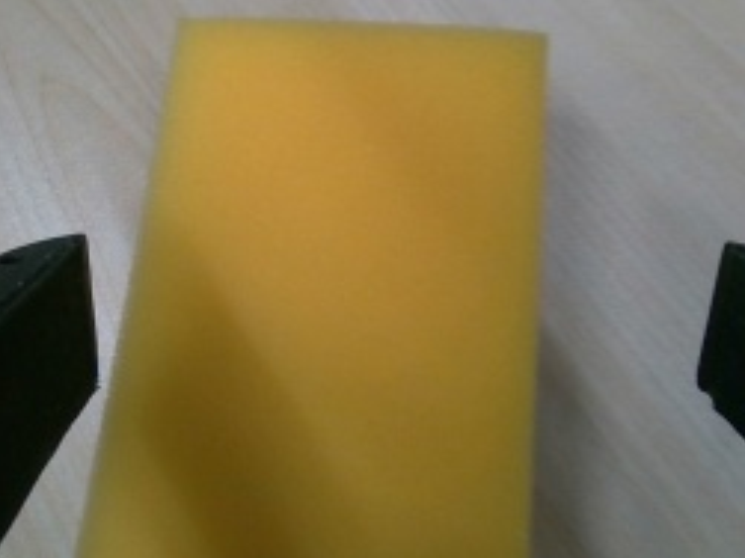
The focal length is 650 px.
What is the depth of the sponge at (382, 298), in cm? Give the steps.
Real span ≈ 6.8 cm
Edge pixels: (128, 291), (534, 303)
Span in pixels = √((534 − 128)² + (303 − 291)²) = 406 px
Distance = focal length × real span / span in pixels = 650 × 6.8 / 406 = 10.9 cm
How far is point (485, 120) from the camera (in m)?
0.11
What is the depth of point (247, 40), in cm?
12.3
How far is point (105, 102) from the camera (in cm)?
15.8
